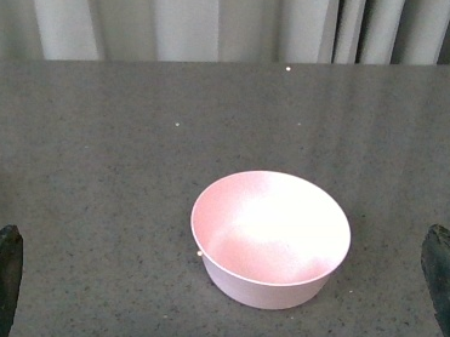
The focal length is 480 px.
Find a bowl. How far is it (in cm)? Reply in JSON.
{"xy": [272, 234], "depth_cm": 43.2}
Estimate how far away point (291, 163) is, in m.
0.524
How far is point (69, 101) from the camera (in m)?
0.644
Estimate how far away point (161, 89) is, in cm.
67.3
